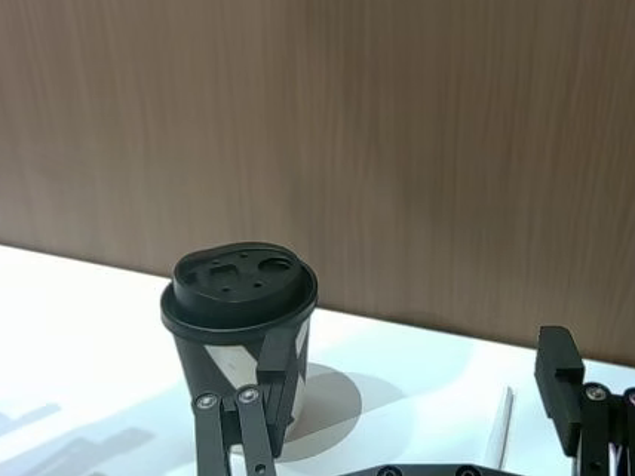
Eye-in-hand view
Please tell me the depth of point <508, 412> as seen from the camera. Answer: 0.377 metres.
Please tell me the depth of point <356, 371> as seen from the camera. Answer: 0.427 metres.
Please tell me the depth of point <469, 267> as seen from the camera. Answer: 0.436 metres.
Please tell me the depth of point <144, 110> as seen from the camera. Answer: 0.505 metres.
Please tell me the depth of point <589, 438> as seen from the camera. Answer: 0.134 metres.
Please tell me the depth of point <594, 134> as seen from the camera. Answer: 0.359 metres.
